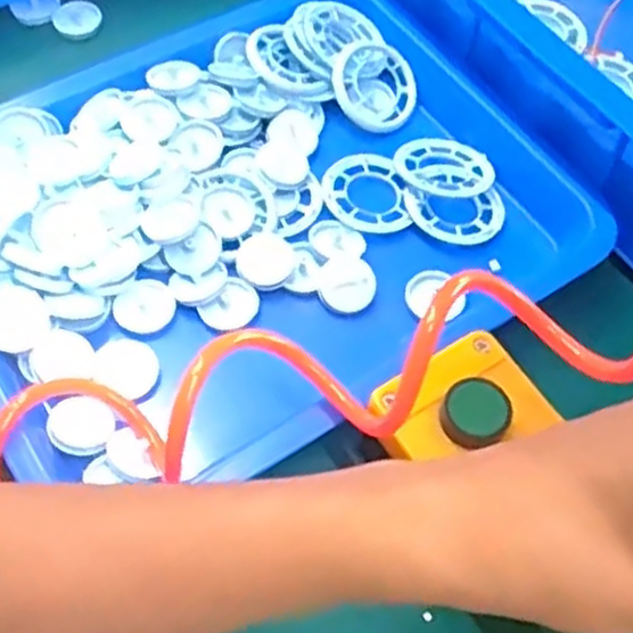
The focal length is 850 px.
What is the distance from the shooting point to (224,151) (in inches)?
18.84

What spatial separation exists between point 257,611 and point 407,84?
13.97 inches

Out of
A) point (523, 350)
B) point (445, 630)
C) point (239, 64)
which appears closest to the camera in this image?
point (445, 630)

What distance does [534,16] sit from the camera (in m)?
0.493

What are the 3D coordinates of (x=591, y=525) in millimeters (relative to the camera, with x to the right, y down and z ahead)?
(78, 59, 243)

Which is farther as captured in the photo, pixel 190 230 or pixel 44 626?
pixel 190 230

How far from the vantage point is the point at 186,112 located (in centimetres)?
48.6

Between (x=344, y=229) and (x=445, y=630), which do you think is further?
(x=344, y=229)

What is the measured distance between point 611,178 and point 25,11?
0.390 m

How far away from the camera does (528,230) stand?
1.574ft

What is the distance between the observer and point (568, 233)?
1.562ft

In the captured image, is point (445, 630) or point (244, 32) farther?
point (244, 32)

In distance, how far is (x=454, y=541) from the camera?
25.4 cm

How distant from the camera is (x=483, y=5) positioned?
49.5 centimetres

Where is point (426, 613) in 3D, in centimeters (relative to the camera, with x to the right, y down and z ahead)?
(4.9, 13.1, 37.7)

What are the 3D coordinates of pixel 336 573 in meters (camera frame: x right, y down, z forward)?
(0.006, 0.081, 0.267)

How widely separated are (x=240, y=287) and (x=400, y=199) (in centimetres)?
10.9

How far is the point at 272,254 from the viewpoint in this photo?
46.0cm

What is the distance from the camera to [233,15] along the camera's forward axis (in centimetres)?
52.3

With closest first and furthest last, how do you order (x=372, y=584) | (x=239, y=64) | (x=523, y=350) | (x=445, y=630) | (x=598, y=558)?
1. (x=598, y=558)
2. (x=372, y=584)
3. (x=445, y=630)
4. (x=523, y=350)
5. (x=239, y=64)

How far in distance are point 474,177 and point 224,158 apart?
0.476ft

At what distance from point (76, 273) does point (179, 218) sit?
6.1cm

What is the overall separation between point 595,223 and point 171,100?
0.248m
